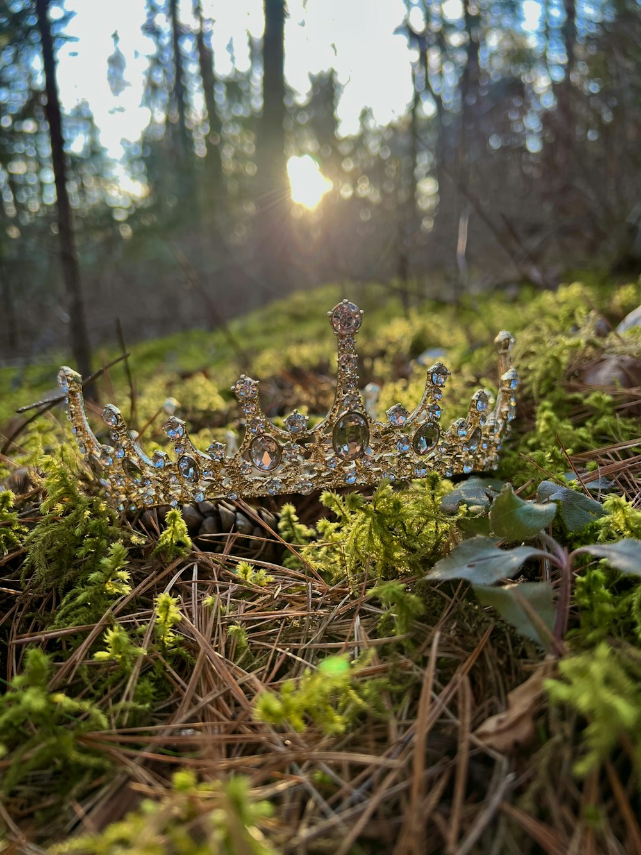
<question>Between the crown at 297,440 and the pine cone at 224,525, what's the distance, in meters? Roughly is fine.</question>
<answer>approx. 0.04 meters</answer>
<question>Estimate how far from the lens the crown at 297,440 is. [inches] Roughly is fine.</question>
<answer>approx. 10 inches</answer>
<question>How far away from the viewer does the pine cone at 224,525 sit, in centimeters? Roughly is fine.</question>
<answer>approx. 24 centimeters</answer>
